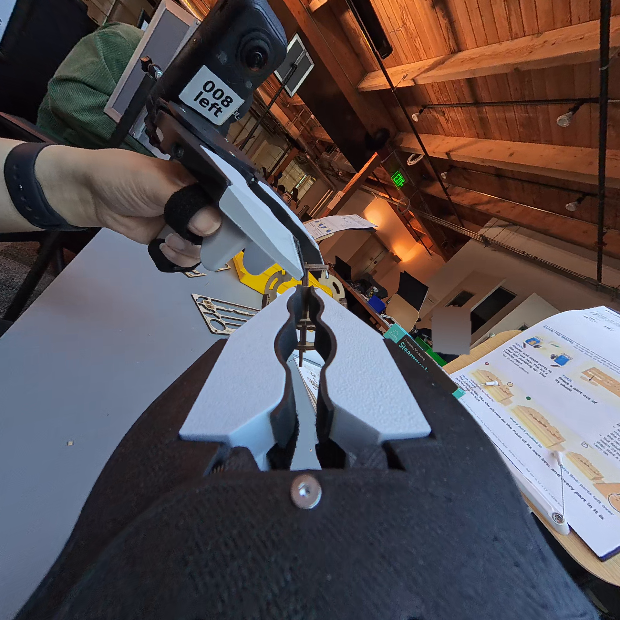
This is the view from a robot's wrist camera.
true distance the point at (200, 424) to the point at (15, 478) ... 6.6 inches.
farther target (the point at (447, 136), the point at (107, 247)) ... The point at (447, 136).
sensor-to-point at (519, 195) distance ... 162.7 inches.
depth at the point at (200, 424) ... 2.6 inches.
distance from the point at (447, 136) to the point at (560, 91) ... 74.2 inches.
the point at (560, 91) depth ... 99.0 inches.
